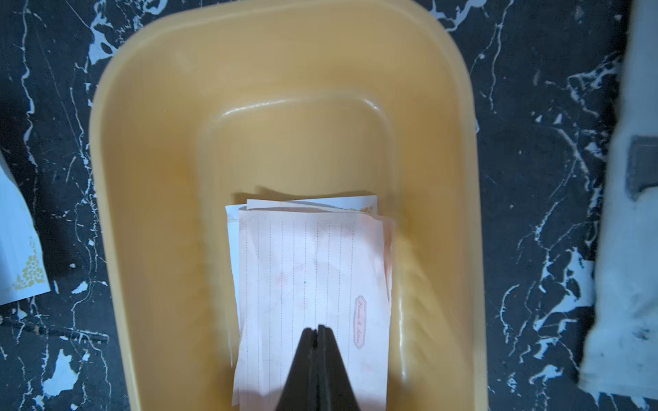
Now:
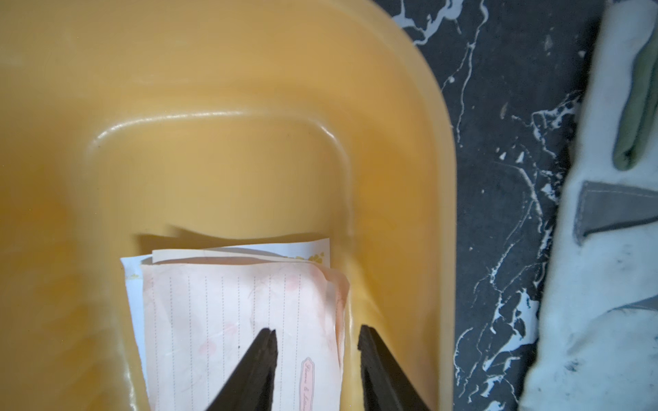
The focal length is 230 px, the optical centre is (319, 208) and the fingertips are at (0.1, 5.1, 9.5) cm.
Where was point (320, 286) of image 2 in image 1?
[370, 233]
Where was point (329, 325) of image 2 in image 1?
[378, 265]
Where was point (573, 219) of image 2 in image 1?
[624, 174]
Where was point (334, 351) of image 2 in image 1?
[383, 288]
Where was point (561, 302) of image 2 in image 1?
[617, 259]
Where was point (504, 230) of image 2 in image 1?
[547, 189]
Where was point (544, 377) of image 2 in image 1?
[606, 342]
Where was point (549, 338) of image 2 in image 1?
[607, 296]
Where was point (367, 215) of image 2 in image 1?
[408, 172]
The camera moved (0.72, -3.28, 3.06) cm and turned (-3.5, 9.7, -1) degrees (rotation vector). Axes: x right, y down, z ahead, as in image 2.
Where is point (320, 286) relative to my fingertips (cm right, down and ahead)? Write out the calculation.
Match in image 1: (370, 233)
Lens distortion: small
With the camera's turn undone = (370, 233) rotated by (3.5, -9.7, 1) degrees = (330, 219)
Shift in y = 219 − 286 = -67 px
Pixels from centre = 219 − 208 = 11 px
Depth = (focal length × move down − pixels from centre × move ahead) / shift = (230 × (-3.28) − 11 × 3.06) / (-67) = (-754.4 − 33.66) / (-67) = -788.06 / (-67) = 11.8 cm
Right of the camera ≈ 0.1 cm
Down from the camera ≈ 3.8 cm
From the fingertips = (right, down, depth) − fingertips = (0.1, 3.8, 11.8) − (0.1, 5.1, 9.5) = (0.0, -1.3, 2.3) cm
Would closing now pinch that exact spot? no
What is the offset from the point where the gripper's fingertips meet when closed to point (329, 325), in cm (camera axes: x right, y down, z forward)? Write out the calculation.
Match in image 1: (378, 265)
Lens distortion: small
With the camera's turn undone = (378, 265) rotated by (3.5, -9.7, 1) degrees = (337, 250)
Shift in y = 250 − 325 = -75 px
Pixels from centre = 250 − 208 = 42 px
Depth = (focal length × move down − pixels from centre × move ahead) / shift = (230 × (-3.28) − 42 × 3.06) / (-75) = (-754.4 − 128.52) / (-75) = -882.92 / (-75) = 11.8 cm
Right of the camera ≈ 0.5 cm
Down from the camera ≈ 5.6 cm
From the fingertips = (right, down, depth) − fingertips = (0.5, 5.6, 11.8) − (0.1, 5.1, 9.5) = (0.4, 0.5, 2.3) cm
Would closing now pinch that exact spot? no
